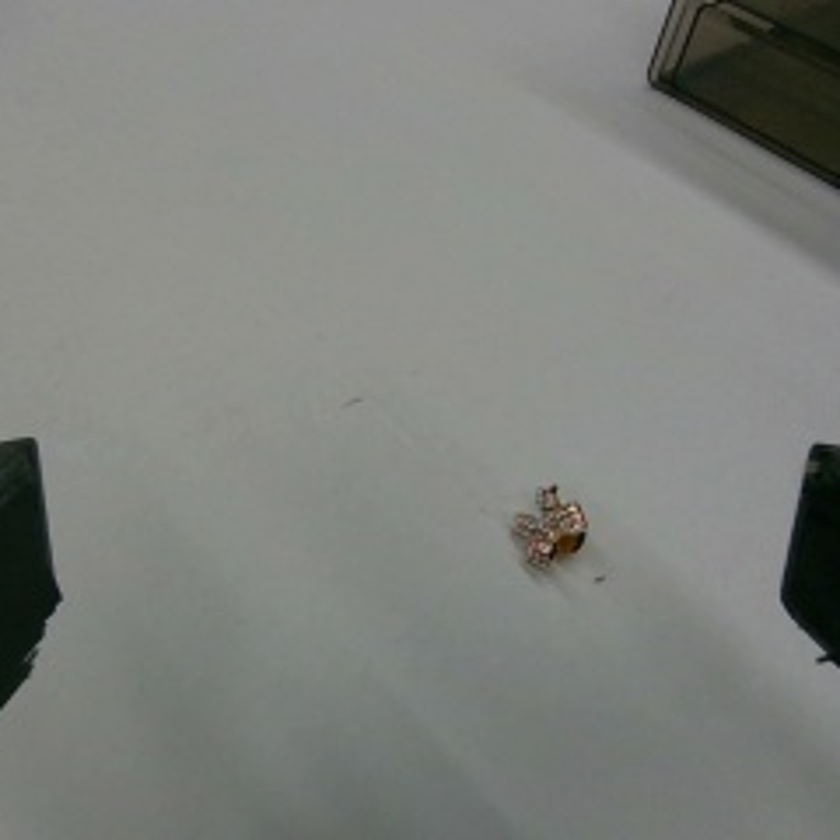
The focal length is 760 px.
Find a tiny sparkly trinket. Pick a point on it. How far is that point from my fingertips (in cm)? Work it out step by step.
Where the fingertips would meet: at (412, 463), depth ≈ 11.2 cm
Tiny sparkly trinket: at (551, 526), depth ≈ 16.9 cm
Forward = object depth − fingertip depth = 16.9 − 11.2 = 5.7 cm
Right of the fingertips ≈ 3.6 cm
Down from the fingertips ≈ 1.7 cm
Straight-line distance = √(forward² + right² + down²) = √(5.7² + 3.6² + 1.7²) = 7.0 cm
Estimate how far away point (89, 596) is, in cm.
15.5
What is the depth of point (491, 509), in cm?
17.3
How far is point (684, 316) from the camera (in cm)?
21.6
